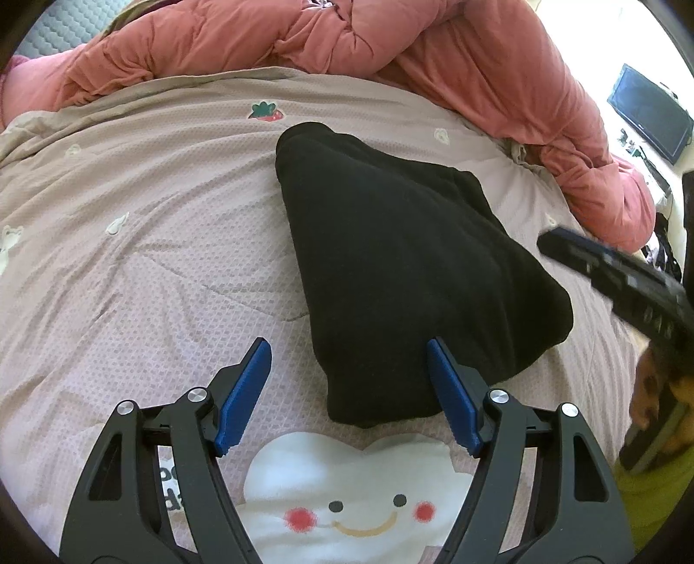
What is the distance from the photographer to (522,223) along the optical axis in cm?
30.9

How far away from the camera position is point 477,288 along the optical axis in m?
0.135

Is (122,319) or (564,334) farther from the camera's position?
(564,334)

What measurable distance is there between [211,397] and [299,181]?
5.77 inches

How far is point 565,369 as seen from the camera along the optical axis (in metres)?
0.175

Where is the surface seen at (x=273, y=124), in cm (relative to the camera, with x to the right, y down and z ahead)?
(-9.0, -18.7, 28.2)

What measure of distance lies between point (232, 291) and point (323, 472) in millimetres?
123

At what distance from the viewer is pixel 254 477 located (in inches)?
3.85

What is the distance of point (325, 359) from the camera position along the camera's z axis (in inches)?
4.64

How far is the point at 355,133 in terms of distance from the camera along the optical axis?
0.311 meters

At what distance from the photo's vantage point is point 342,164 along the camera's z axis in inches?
6.80

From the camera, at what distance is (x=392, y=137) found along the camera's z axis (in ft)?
1.096

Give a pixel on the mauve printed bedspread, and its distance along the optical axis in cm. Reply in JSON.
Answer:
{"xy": [142, 242], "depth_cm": 16.8}

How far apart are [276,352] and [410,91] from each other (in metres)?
0.559

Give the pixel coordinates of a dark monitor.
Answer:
(645,113)

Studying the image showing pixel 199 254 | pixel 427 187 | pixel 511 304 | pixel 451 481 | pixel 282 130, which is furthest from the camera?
pixel 282 130

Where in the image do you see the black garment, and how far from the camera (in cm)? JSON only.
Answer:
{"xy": [402, 268], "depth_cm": 12.9}

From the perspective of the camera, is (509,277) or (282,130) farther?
(282,130)

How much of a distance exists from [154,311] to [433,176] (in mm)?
250

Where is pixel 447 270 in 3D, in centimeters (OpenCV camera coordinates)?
(5.4, -0.3, 13.5)
